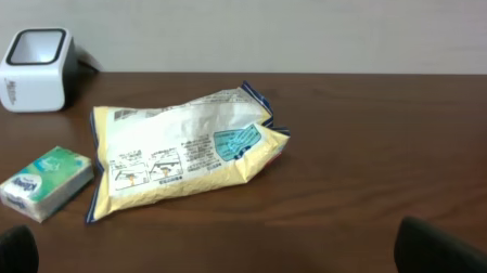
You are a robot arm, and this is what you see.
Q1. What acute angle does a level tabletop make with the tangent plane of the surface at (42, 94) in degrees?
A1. around 87 deg

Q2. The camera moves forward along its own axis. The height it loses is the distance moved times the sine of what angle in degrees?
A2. around 33 deg

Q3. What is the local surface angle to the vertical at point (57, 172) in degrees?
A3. around 83 deg

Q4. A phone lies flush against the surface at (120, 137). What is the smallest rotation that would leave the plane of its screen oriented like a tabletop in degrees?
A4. around 32 deg

